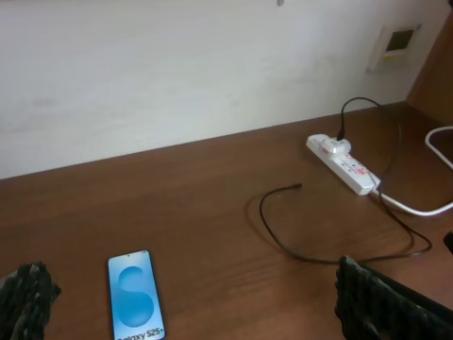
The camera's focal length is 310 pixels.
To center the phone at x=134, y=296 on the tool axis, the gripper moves 100 mm left and 323 mm down.
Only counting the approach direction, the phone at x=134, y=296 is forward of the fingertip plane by 280 mm.
